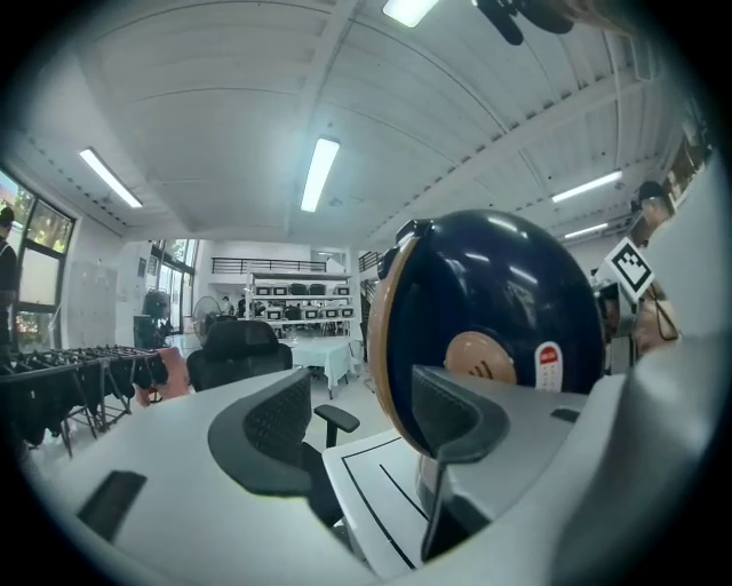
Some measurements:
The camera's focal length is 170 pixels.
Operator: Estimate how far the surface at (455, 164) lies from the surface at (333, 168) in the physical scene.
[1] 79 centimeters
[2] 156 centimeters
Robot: 2
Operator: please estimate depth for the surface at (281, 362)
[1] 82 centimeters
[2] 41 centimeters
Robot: 1
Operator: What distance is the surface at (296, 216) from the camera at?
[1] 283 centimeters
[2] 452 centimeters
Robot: 1
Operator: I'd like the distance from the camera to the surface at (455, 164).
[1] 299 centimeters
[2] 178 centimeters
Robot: 2
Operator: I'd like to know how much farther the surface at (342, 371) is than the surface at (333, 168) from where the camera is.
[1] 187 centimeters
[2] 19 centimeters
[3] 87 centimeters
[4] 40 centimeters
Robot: 4
